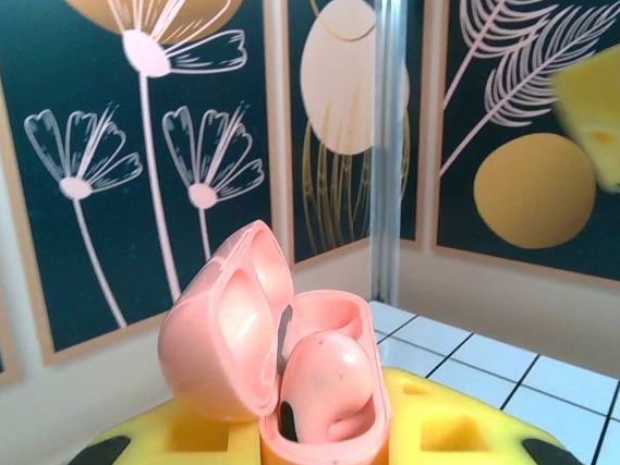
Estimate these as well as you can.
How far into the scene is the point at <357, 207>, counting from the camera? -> Approx. 79.3 centimetres
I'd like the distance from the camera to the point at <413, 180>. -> Approx. 79.4 centimetres
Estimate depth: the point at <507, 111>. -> Approx. 66.0 centimetres
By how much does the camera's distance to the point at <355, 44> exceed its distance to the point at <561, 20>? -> Approx. 12.7 centimetres
